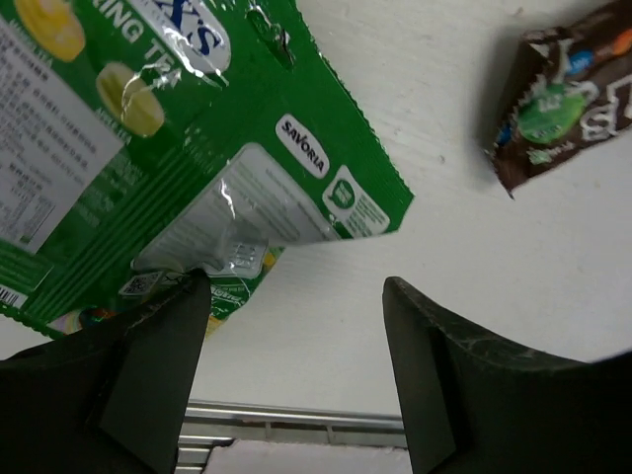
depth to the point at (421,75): 5.5 in.
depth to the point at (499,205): 7.2 in.
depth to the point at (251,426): 10.7 in.
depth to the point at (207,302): 5.8 in.
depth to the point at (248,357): 8.8 in.
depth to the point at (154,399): 3.9 in.
